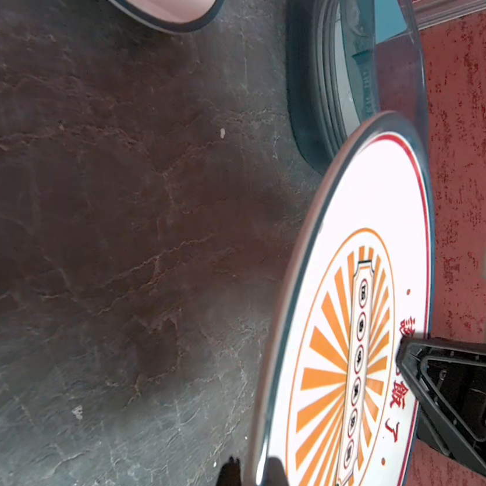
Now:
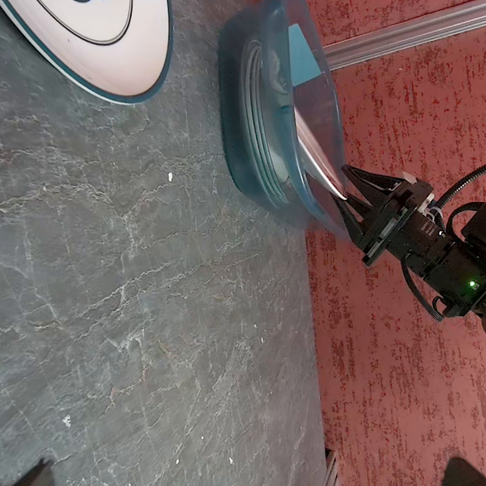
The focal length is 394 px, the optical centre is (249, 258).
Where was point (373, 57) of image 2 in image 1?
[470, 13]
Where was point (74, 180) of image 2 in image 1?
[101, 121]
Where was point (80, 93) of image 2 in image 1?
[113, 16]
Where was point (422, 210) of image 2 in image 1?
moved
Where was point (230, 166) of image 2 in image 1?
[294, 129]
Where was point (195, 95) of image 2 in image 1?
[257, 42]
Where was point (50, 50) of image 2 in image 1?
out of view
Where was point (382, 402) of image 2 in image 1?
hidden
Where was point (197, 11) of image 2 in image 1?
out of view
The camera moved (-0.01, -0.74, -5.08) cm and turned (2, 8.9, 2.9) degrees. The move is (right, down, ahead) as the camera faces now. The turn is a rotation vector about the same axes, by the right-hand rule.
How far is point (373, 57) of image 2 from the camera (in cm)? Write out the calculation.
In image 1: (470, 13)
Lens distortion: small, but non-square pixels can throw off triangulation
Depth by eye ≈ 75.8 cm
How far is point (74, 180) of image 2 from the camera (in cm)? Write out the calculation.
In image 1: (101, 121)
Lens distortion: small, but non-square pixels can throw off triangulation
Depth by eye ≈ 22.3 cm
